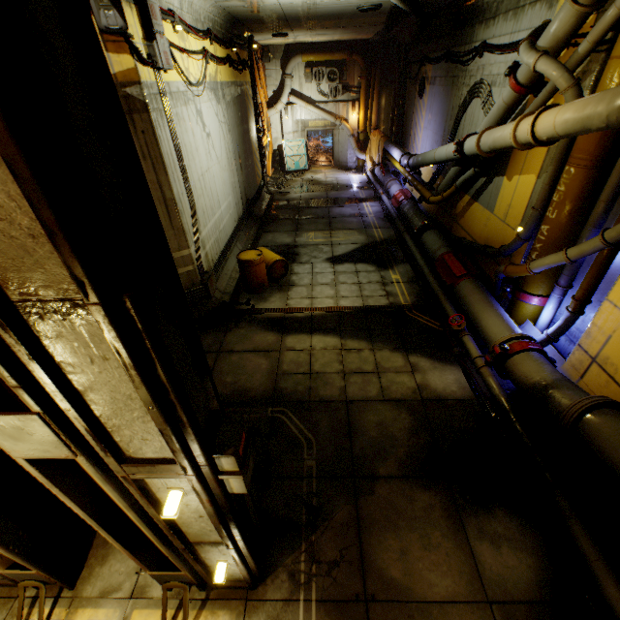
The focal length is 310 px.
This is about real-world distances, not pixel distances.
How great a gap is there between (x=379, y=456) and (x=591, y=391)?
416cm

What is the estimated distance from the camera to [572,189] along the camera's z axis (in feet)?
19.1

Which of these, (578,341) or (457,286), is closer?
(578,341)

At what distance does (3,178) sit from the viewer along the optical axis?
1.09 meters

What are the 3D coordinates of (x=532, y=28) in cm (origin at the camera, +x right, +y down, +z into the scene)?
(507, -642, 707)

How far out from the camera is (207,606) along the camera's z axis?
3.88 m

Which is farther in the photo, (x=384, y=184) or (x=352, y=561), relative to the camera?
(x=384, y=184)

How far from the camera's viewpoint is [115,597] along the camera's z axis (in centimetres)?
400

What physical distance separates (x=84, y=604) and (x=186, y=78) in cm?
988

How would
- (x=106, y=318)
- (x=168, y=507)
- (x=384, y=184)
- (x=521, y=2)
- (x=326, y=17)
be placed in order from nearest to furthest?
(x=106, y=318), (x=168, y=507), (x=521, y=2), (x=326, y=17), (x=384, y=184)

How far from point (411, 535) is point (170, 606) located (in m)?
3.27

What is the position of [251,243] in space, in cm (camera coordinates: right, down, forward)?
(-240, -271, 1267)

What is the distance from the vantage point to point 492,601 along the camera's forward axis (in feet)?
12.5

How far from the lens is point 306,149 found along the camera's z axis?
2267 cm

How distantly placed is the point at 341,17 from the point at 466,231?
31.4ft

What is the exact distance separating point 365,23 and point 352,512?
17856mm

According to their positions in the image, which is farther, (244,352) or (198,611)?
(244,352)

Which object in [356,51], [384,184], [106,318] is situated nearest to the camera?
[106,318]

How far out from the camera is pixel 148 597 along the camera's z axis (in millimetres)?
3980

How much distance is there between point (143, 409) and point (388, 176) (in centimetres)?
1827

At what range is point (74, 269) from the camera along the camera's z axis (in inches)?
48.6

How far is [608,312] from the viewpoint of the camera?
5.36 meters

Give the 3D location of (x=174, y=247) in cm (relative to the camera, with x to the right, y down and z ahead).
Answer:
(-323, -149, 741)
